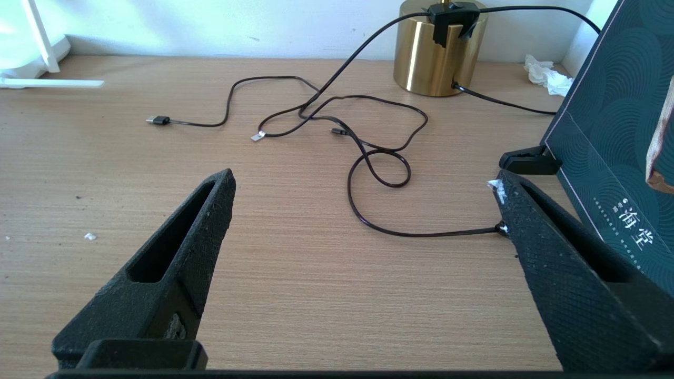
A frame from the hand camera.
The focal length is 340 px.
Measured in 3D, the distance from pixel (452, 86) to the dark box at (616, 132) is 22.6 cm.
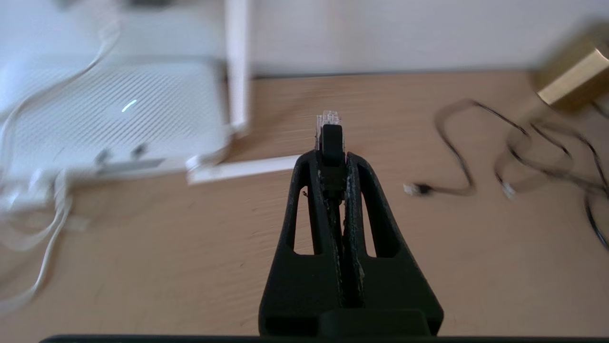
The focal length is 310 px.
Measured in 3D, the distance from pixel (572, 248) to the router at (114, 114) is 57.8 cm.
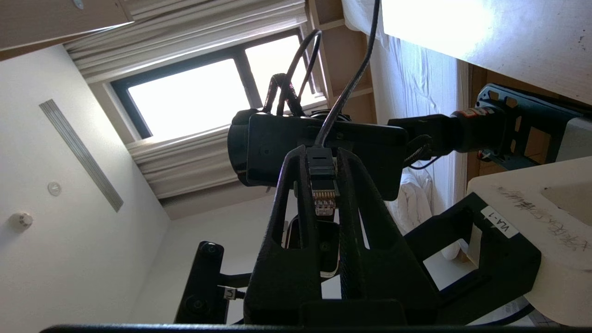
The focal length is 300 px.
Measured in 3D, the distance from pixel (128, 237) to pixel (480, 291) is 322.3 cm.
